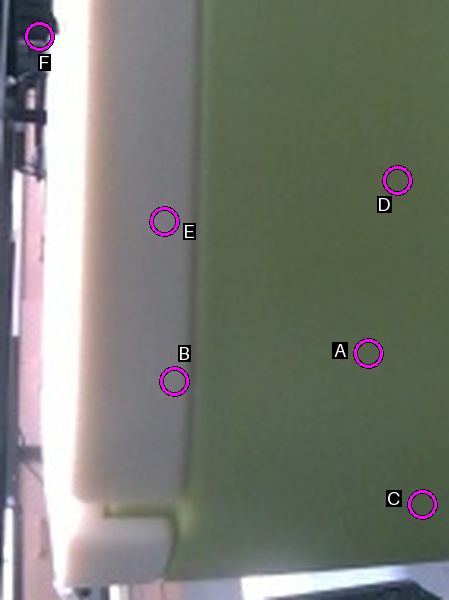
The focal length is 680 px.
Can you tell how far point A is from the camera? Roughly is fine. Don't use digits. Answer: four centimetres
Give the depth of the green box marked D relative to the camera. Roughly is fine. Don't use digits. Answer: four centimetres
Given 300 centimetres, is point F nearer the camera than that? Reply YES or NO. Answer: YES
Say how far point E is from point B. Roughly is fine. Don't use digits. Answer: one centimetre
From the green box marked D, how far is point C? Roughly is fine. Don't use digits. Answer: two centimetres
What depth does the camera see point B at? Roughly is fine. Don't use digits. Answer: four centimetres
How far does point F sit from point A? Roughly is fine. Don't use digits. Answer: one hundred fifty-eight centimetres
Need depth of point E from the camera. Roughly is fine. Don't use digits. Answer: four centimetres
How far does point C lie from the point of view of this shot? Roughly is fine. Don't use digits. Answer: five centimetres
